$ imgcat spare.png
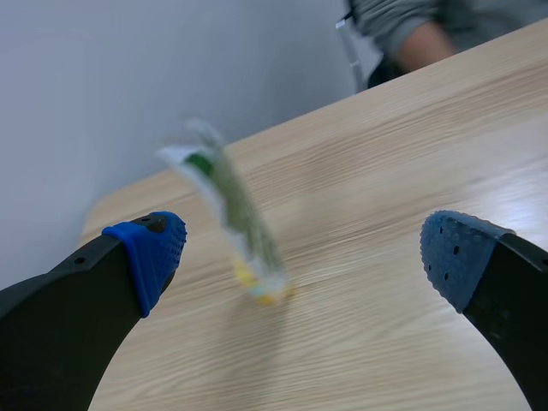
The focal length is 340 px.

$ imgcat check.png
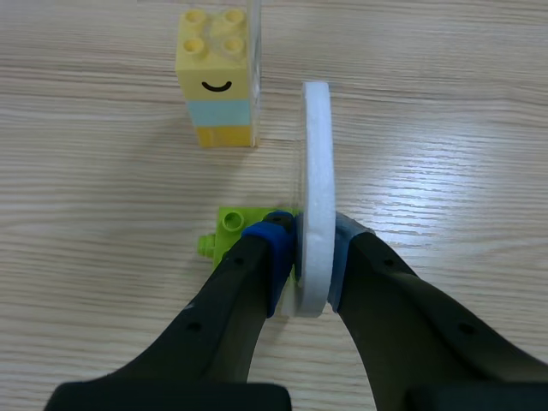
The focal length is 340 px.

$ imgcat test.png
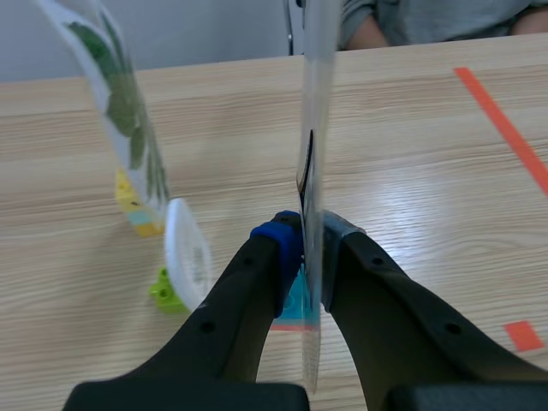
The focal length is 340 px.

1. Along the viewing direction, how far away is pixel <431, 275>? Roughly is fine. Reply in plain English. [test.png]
In camera coordinates, pixel <431, 275> has a depth of 278mm.
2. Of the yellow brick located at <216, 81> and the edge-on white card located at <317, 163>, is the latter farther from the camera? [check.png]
no
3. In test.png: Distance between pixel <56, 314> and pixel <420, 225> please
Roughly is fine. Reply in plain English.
A string stretched from pixel <56, 314> to pixel <420, 225> would measure 322mm.
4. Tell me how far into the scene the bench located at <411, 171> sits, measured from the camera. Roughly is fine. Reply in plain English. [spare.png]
The camera is separated from the bench located at <411, 171> by 358mm.
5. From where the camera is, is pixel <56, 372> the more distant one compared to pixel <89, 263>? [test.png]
no
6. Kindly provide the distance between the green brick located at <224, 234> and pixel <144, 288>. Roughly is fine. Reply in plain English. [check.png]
In the real scene, the green brick located at <224, 234> and pixel <144, 288> are separated by 47mm, point to point.
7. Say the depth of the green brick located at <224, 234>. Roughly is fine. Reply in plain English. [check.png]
The range from the camera to the green brick located at <224, 234> is 177mm.
